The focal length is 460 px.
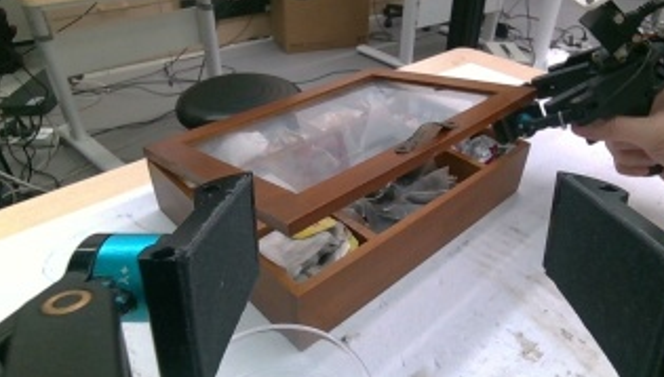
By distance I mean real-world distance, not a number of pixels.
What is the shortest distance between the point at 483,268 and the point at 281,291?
16.1 cm

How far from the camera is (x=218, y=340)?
0.08m

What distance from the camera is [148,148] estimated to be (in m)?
0.36

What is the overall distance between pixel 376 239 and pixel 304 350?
11.0cm

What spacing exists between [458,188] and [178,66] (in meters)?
2.45

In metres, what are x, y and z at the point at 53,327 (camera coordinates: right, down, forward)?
(-0.036, 0.018, 0.062)

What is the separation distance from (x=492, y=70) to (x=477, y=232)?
1.339 feet

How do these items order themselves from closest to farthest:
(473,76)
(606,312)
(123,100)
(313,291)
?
(606,312) < (313,291) < (473,76) < (123,100)

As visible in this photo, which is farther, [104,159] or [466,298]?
[104,159]

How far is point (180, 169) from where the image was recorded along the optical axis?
1.077ft

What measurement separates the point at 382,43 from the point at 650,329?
9.785 feet

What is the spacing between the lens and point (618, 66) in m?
0.33

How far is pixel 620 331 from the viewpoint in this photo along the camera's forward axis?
0.08 meters

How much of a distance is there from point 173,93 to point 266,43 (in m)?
0.90

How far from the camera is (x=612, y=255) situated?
8.1 centimetres

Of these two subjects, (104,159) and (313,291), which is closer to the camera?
(313,291)

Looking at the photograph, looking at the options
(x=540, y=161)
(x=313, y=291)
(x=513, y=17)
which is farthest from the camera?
(x=513, y=17)

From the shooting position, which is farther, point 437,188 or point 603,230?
point 437,188

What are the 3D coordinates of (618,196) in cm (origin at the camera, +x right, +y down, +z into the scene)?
(5.8, 0.2, 8.9)

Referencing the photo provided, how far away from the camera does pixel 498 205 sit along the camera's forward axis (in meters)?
0.40

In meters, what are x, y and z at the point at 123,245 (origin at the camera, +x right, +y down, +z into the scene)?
(-0.036, 0.010, 0.081)

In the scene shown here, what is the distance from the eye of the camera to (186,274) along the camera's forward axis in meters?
0.07

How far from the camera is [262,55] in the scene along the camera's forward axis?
2735 mm
